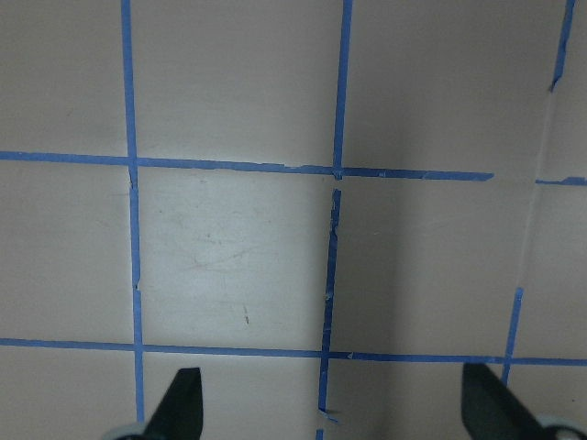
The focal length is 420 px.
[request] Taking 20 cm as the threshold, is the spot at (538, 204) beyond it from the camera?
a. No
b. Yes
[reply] b. Yes
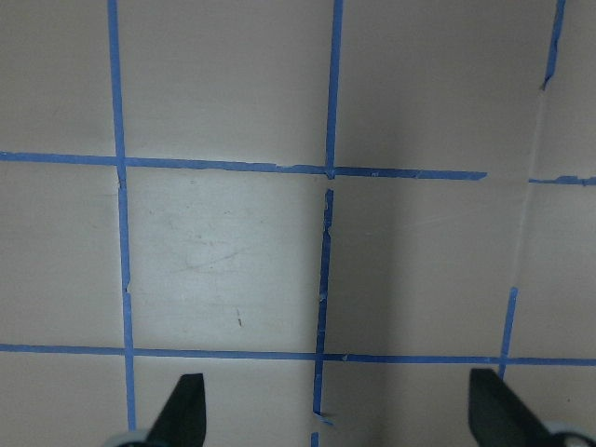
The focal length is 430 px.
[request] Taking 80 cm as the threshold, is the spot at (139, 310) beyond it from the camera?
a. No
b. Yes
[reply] a. No
